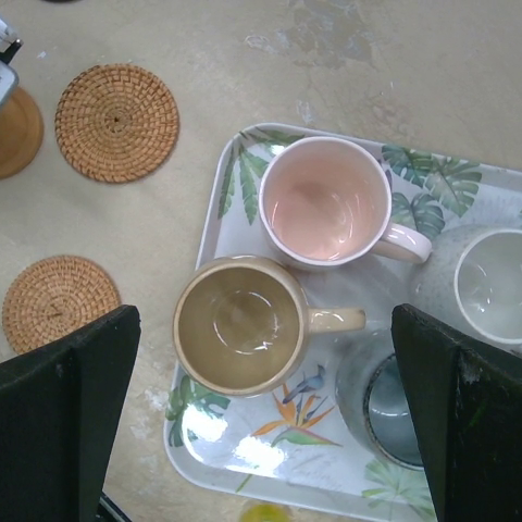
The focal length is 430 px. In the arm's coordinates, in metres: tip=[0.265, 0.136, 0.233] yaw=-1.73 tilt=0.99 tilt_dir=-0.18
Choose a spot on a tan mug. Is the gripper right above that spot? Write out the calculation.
Tan mug: at (245, 321)
Spot straight below the gripper: (261, 309)
Error right in the picture ≈ -0.013 m
Error up in the picture ≈ -0.010 m
Picture right, in the arm's axes = (cos(yaw), sin(yaw)) = (cos(-1.73), sin(-1.73)) = (-0.159, -0.987)
Picture up, in the arm's axes = (-sin(yaw), cos(yaw)) = (0.987, -0.159)
Move = error right · picture right + error up · picture up = -0.013 · (-0.159, -0.987) + (-0.010) · (0.987, -0.159) = (-0.008, 0.014) m
New position = tip + move = (0.265, 0.136) + (-0.008, 0.014) = (0.257, 0.150) m
Length of the move = √((-0.008)² + 0.014²) = 0.016 m
Lined up (within 0.02 m)? 0.016 < 0.02, so yes
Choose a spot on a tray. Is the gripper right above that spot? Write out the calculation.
Tray: at (294, 454)
Spot straight below the gripper: (261, 309)
Error right in the picture ≈ 0.029 m
Error up in the picture ≈ -0.121 m
Picture right, in the arm's axes = (cos(yaw), sin(yaw)) = (cos(-1.73), sin(-1.73)) = (-0.159, -0.987)
Picture up, in the arm's axes = (-sin(yaw), cos(yaw)) = (0.987, -0.159)
Move = error right · picture right + error up · picture up = 0.029 · (-0.159, -0.987) + (-0.121) · (0.987, -0.159) = (-0.124, -0.009) m
New position = tip + move = (0.265, 0.136) + (-0.124, -0.009) = (0.141, 0.127) m
Length of the move = √((-0.124)² + (-0.009)²) = 0.124 m
Lined up (within 0.02 m)? 0.124 ≥ 0.02, so no
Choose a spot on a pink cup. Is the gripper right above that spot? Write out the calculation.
Pink cup: at (324, 193)
Spot straight below the gripper: (261, 309)
Error right in the picture ≈ 0.054 m
Error up in the picture ≈ 0.097 m
Picture right, in the arm's axes = (cos(yaw), sin(yaw)) = (cos(-1.73), sin(-1.73)) = (-0.159, -0.987)
Picture up, in the arm's axes = (-sin(yaw), cos(yaw)) = (0.987, -0.159)
Move = error right · picture right + error up · picture up = 0.054 · (-0.159, -0.987) + 0.097 · (0.987, -0.159) = (0.087, -0.069) m
New position = tip + move = (0.265, 0.136) + (0.087, -0.069) = (0.352, 0.067) m
Length of the move = √(0.087² + (-0.069)²) = 0.111 m
Lined up (within 0.02 m)? 0.111 ≥ 0.02, so no
